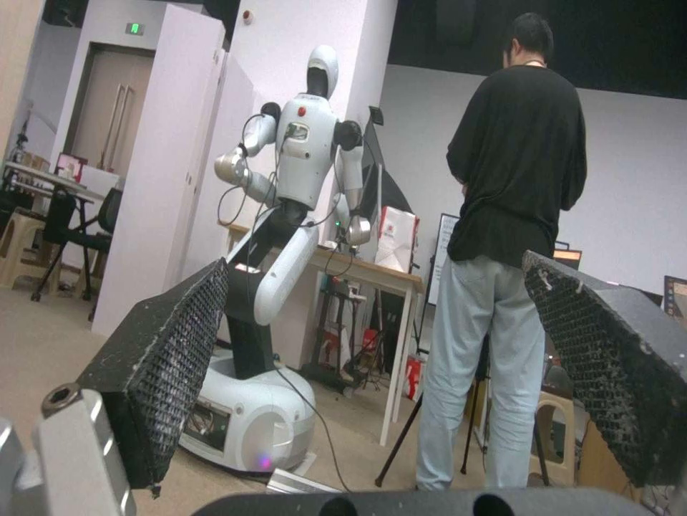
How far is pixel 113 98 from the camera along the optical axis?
4574 millimetres

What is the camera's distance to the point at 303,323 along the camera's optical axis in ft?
8.98

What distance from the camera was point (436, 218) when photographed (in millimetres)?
4326

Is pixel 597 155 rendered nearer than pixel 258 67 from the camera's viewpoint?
No

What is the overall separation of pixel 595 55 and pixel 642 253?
67.96 inches

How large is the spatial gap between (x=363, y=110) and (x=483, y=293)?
89.15 inches

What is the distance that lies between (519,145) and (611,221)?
3398mm

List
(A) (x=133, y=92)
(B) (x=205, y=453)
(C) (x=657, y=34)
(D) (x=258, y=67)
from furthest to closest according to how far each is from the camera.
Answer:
(A) (x=133, y=92), (C) (x=657, y=34), (D) (x=258, y=67), (B) (x=205, y=453)

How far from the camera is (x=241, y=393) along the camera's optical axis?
1.20 meters

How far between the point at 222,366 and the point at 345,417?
1.02 meters

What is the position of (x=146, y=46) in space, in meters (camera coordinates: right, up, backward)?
(-2.587, 2.078, -4.530)

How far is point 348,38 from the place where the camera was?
9.608 feet

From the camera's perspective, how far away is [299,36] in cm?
301.9

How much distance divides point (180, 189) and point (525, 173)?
2.05 meters

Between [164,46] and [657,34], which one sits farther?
[657,34]

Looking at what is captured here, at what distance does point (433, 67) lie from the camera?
4457mm

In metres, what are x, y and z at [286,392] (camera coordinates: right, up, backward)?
(-0.212, -0.372, -1.289)

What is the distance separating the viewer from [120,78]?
4.59m

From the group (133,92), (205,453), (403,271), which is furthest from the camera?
(133,92)

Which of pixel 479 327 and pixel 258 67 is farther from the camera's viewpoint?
pixel 258 67

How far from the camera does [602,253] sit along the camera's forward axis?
3763 millimetres

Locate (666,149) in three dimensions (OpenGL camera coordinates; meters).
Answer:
(3.480, 0.880, -3.712)

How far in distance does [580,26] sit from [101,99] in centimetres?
595.9
